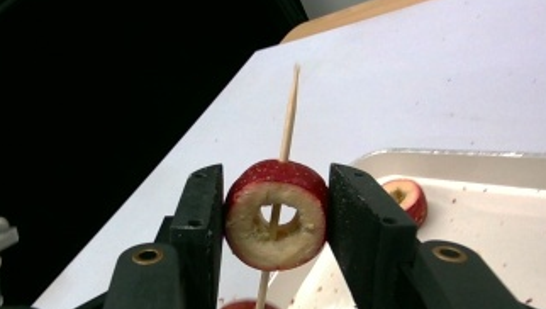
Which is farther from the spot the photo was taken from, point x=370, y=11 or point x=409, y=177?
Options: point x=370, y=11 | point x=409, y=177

point x=370, y=11

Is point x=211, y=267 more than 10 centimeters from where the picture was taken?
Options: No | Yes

No

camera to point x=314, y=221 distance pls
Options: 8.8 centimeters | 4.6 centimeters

8.8 centimeters

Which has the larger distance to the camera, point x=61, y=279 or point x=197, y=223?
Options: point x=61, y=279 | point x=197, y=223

point x=61, y=279

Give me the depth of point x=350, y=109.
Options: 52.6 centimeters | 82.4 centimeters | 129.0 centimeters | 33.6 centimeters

33.6 centimeters

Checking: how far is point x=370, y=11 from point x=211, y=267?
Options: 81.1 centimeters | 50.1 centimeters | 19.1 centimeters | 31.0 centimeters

50.1 centimeters

